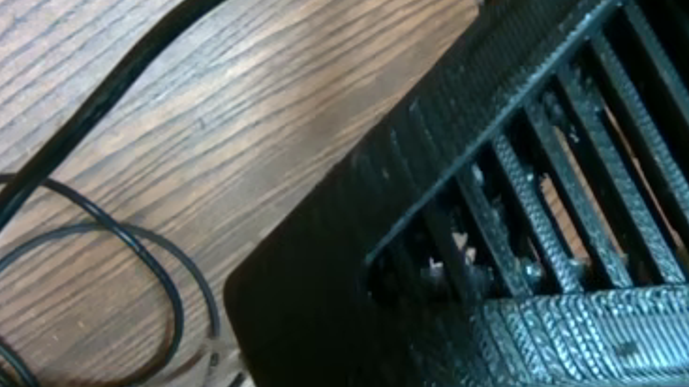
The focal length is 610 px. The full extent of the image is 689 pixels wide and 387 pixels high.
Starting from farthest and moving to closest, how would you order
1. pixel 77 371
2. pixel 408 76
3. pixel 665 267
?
pixel 408 76
pixel 77 371
pixel 665 267

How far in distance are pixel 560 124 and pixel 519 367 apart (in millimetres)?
26

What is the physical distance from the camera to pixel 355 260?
0.211 ft

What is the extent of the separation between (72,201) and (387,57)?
18.2 centimetres

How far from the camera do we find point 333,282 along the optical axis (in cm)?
6.5

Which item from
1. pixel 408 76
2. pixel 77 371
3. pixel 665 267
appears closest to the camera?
pixel 665 267

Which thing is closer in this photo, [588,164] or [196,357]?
[588,164]

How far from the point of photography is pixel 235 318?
6.7 centimetres

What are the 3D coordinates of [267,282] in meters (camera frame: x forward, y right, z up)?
(0.067, -0.008, -0.010)

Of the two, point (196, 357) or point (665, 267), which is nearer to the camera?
point (665, 267)

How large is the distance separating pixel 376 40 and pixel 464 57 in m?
0.302

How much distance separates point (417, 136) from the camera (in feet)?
0.212

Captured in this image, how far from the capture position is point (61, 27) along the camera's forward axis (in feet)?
1.046

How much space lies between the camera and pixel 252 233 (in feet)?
1.131

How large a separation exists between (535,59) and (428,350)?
0.104 feet

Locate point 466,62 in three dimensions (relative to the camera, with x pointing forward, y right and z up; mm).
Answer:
(64, 13, 14)

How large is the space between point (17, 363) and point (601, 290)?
1.074 feet

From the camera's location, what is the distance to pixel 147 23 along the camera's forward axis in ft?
1.076

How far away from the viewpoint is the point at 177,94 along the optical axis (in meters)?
0.332

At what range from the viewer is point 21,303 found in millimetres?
318

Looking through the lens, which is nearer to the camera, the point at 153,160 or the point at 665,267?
the point at 665,267

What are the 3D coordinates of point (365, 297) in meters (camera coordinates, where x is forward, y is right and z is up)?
(0.063, 0.002, -0.011)
